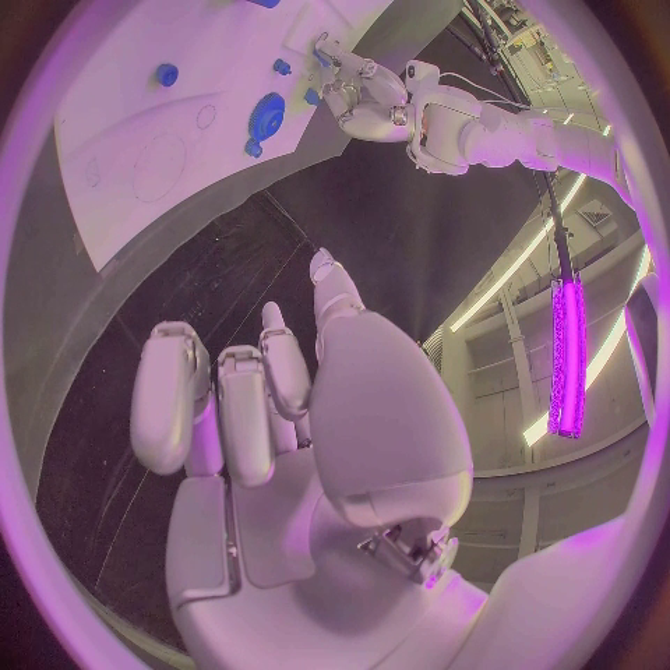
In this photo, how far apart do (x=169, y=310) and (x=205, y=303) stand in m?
0.150

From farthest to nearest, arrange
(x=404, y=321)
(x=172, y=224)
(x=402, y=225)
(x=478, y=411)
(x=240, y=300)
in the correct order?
(x=478, y=411)
(x=404, y=321)
(x=402, y=225)
(x=240, y=300)
(x=172, y=224)

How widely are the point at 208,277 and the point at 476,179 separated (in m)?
1.365

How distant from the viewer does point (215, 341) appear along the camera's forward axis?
2.189ft

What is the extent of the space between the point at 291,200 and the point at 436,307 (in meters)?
1.111

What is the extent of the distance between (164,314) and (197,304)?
0.139m

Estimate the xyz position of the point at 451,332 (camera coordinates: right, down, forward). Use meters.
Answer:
(1.486, -0.010, 2.009)

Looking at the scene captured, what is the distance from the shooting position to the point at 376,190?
0.849 m

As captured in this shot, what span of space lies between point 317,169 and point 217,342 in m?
0.807

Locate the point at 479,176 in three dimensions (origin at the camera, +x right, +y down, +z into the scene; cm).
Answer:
(80.2, -67.3, 67.8)

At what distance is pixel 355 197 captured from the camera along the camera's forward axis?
88.6 centimetres

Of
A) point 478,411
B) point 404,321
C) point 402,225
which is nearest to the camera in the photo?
point 402,225

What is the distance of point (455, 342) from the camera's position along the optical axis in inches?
80.06

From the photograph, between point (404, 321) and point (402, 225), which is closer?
point (402, 225)

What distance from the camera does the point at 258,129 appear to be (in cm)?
18.5

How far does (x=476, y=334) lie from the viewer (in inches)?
88.78

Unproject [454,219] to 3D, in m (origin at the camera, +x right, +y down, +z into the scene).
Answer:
(0.707, -0.516, 0.853)

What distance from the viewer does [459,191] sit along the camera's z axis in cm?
75.7

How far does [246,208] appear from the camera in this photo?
0.795 meters

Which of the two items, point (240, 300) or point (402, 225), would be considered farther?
point (402, 225)

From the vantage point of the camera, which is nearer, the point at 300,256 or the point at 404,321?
the point at 300,256

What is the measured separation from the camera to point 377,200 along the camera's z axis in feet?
2.880

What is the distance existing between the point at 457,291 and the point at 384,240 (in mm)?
602
